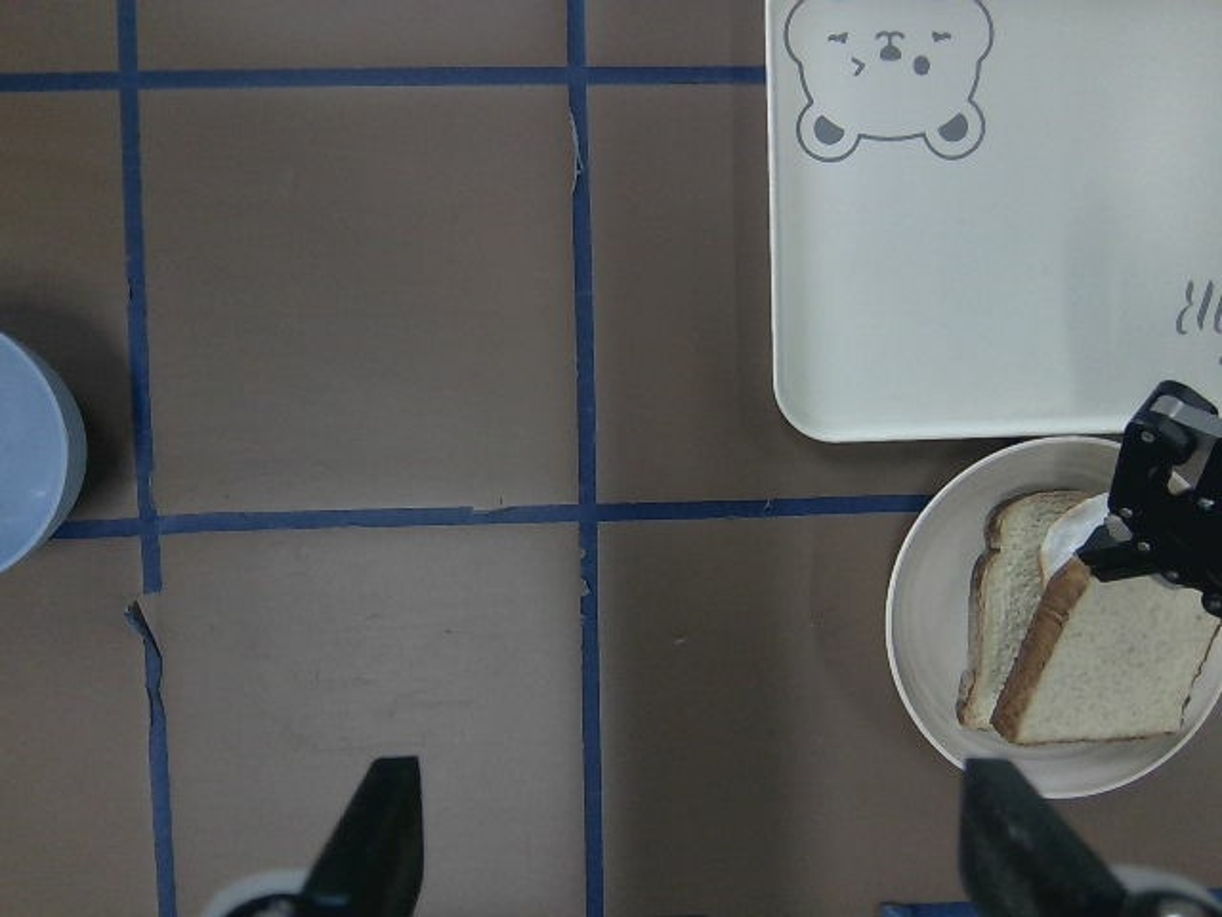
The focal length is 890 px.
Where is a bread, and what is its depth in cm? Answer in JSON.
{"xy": [1007, 583], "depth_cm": 48.8}
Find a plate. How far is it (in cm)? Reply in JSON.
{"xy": [930, 577], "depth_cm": 50.0}
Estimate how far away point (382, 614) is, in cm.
49.2
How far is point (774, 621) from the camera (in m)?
0.502
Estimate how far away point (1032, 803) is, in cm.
12.7
